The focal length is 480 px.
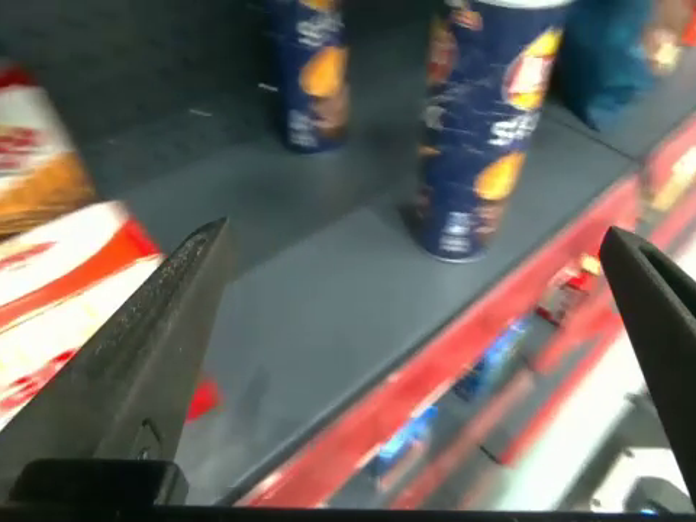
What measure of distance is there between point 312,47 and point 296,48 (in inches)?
0.54

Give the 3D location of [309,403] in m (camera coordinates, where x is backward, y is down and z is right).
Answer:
(-0.306, 0.091, -0.024)

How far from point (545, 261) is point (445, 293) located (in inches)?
4.26

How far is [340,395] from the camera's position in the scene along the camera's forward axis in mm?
310

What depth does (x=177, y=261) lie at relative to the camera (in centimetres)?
10.7

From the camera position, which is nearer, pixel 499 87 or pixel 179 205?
pixel 499 87

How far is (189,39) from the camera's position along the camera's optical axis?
0.432m

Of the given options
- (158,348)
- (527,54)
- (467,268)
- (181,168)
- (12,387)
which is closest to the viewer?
(158,348)

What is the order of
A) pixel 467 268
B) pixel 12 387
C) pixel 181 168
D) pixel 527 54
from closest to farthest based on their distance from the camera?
1. pixel 12 387
2. pixel 527 54
3. pixel 467 268
4. pixel 181 168

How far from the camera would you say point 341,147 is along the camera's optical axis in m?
0.495

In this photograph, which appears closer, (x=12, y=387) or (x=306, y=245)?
(x=12, y=387)

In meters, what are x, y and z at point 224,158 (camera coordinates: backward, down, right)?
(-0.480, -0.101, -0.120)

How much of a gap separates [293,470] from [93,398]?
231 millimetres

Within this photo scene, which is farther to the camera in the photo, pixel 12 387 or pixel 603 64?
pixel 603 64

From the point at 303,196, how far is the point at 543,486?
1030 mm

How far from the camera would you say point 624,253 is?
109 millimetres

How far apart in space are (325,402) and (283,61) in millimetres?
295

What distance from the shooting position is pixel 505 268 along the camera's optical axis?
0.386 meters

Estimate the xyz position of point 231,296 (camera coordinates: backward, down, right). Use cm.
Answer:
(-36.5, 2.7, -8.6)

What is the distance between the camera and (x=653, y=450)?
401 millimetres

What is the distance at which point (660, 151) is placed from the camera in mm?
498

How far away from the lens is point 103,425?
0.071 metres
